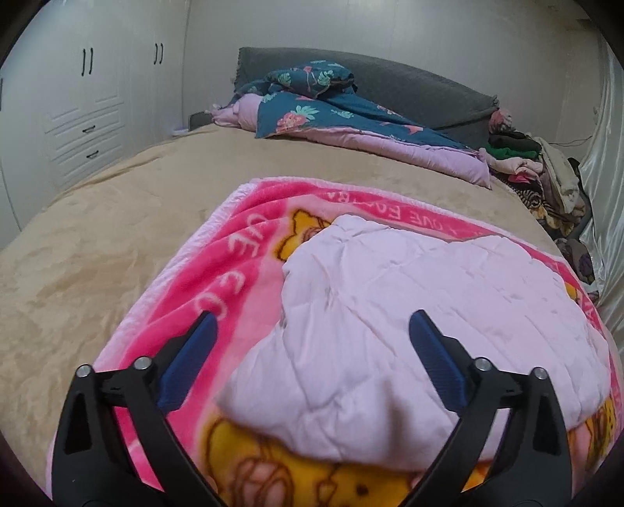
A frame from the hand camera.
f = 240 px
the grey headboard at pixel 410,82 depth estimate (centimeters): 140.1
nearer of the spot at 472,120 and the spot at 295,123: spot at 295,123
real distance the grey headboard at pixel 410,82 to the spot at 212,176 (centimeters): 167.1
